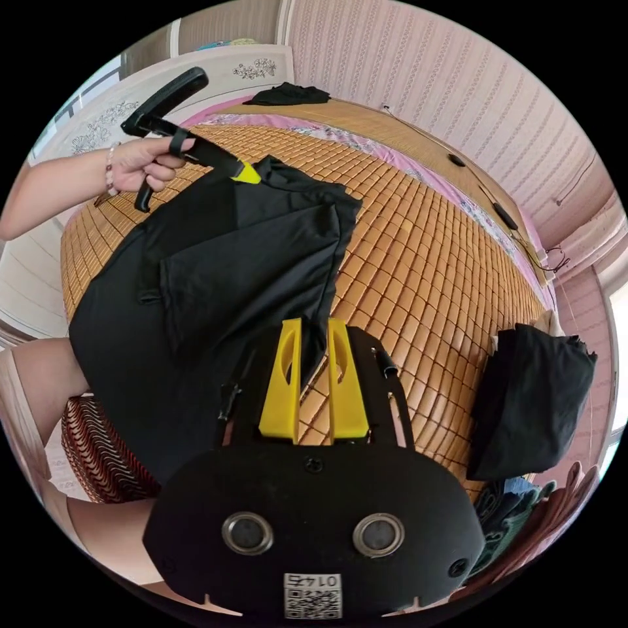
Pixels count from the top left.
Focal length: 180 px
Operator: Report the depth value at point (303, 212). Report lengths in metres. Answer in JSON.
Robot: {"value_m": 0.318}
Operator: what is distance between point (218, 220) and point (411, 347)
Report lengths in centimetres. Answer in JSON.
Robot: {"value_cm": 41.4}
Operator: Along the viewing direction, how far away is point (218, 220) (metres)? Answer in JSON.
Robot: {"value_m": 0.297}
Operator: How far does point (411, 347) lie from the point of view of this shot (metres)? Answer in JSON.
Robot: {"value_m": 0.264}
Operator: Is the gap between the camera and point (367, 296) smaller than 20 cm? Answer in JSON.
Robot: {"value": false}
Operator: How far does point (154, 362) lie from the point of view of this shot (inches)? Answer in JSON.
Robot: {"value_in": 8.4}
